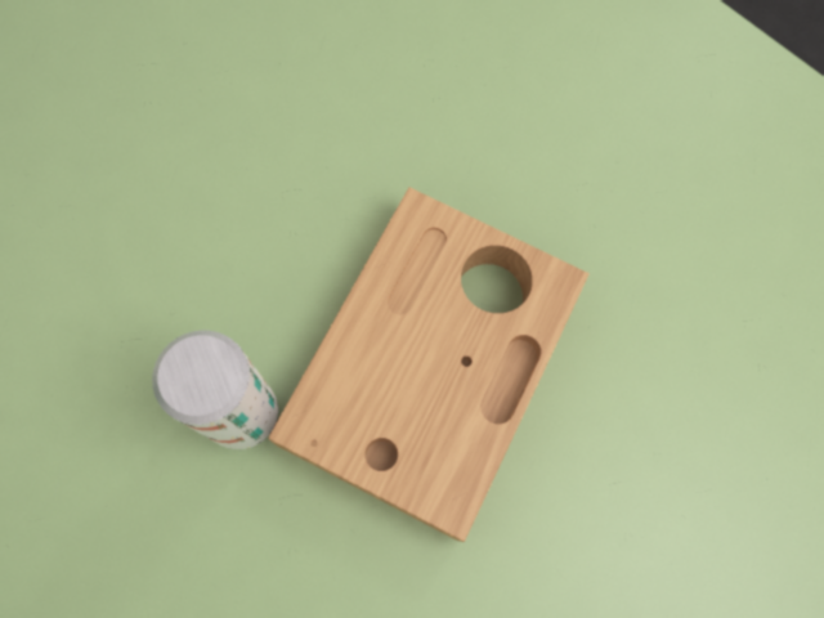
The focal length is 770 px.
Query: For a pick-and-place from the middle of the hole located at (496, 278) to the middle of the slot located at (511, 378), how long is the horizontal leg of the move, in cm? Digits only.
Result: 7
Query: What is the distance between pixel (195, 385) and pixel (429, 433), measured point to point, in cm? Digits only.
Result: 16
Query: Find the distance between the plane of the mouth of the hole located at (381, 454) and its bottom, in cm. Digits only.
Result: 2
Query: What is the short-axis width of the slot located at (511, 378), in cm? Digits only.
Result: 2
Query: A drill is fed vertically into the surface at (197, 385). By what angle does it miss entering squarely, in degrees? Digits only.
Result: 0
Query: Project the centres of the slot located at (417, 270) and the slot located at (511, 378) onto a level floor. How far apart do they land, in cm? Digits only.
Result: 10
